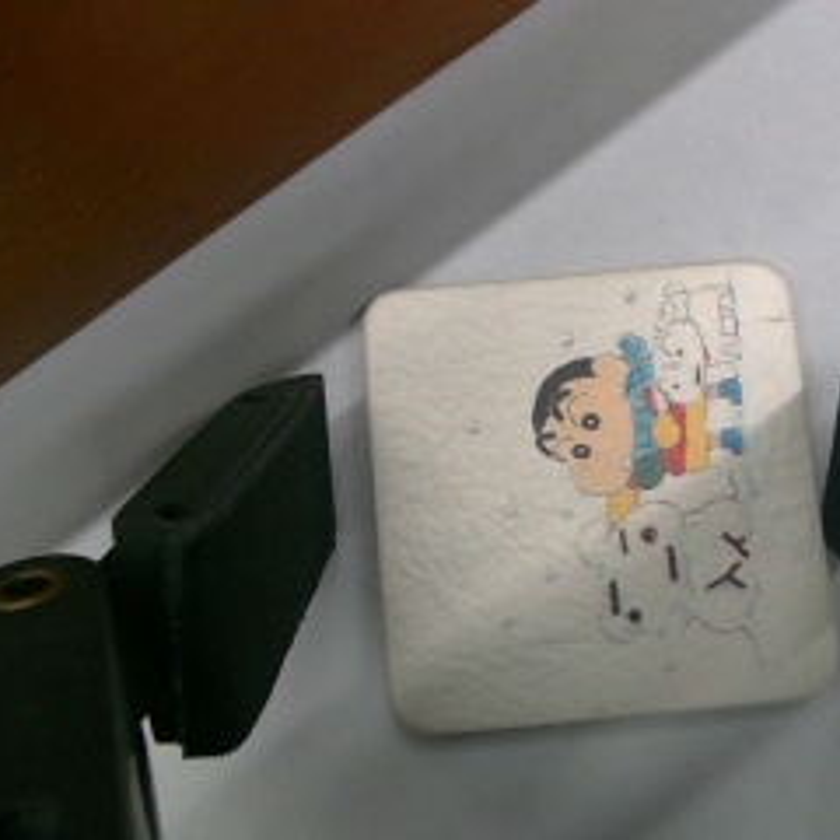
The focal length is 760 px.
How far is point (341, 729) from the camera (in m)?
0.10
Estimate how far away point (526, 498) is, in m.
0.10
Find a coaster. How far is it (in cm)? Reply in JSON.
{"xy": [607, 586], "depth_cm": 9.7}
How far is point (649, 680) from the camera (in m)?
0.10
